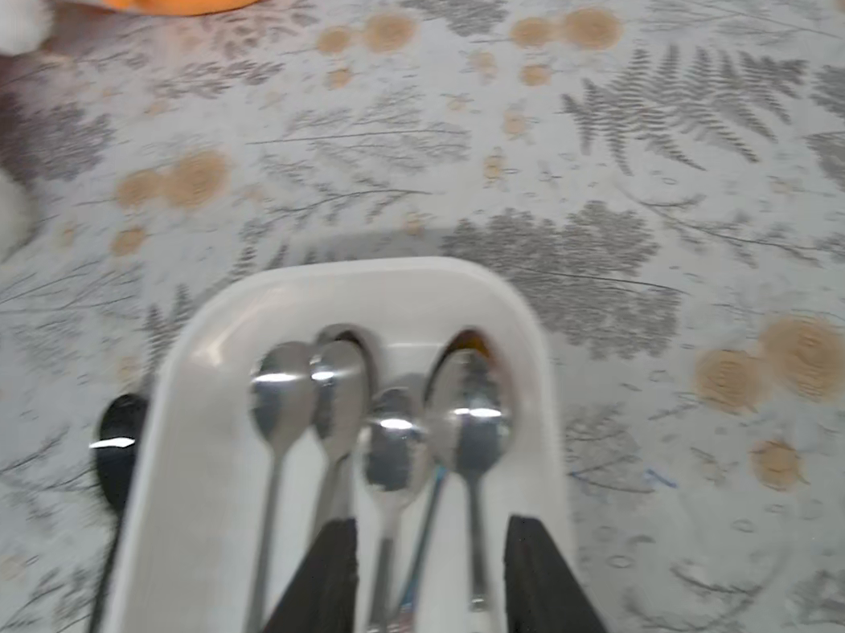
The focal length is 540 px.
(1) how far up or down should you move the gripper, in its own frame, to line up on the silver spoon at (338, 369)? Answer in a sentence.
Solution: It's 8.2 cm down.
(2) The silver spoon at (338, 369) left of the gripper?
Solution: Yes
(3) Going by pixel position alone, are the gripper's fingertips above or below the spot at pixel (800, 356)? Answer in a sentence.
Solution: In the photo, the gripper's fingertips are below the spot at pixel (800, 356).
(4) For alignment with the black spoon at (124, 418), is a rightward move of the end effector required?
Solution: No
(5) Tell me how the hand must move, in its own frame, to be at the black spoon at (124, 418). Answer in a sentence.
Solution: It's 15.1 cm left, 10.3 cm down and 13.6 cm forward.
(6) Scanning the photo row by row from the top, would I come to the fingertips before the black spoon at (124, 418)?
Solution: No.
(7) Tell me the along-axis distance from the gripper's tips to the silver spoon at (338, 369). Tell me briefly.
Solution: 14.7 cm from the fingertips.
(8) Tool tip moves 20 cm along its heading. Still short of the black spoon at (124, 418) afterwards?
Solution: No
